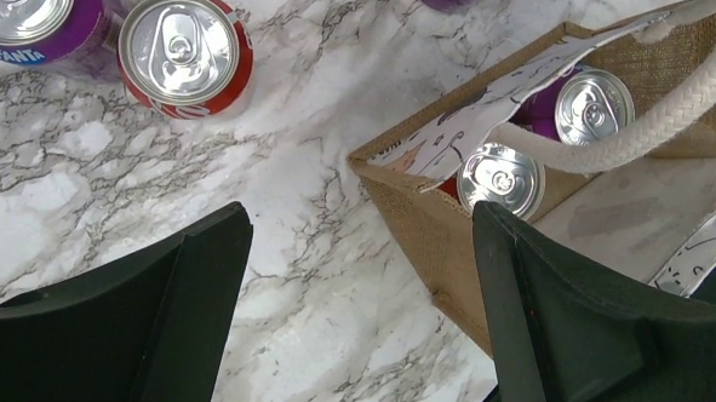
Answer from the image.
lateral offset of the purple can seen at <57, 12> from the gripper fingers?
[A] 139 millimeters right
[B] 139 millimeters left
[B] 139 millimeters left

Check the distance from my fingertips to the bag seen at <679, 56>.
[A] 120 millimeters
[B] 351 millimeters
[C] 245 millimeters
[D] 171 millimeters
[C] 245 millimeters

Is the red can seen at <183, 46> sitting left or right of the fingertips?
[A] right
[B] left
[B] left

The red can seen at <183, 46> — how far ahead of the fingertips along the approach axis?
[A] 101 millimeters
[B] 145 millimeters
[A] 101 millimeters

